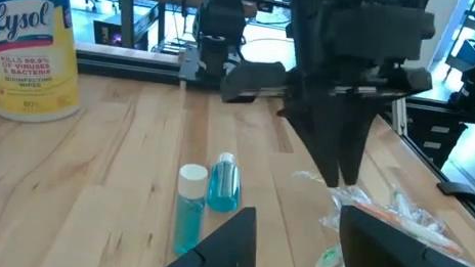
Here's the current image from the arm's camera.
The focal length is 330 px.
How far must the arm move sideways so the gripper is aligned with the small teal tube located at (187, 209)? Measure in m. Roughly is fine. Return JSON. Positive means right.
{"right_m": -0.08}
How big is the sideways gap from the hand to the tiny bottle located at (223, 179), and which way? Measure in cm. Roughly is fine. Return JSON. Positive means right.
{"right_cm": -7}
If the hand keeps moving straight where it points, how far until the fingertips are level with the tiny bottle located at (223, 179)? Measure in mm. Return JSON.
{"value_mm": 258}
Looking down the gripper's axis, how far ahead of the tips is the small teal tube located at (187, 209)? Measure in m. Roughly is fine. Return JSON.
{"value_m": 0.15}
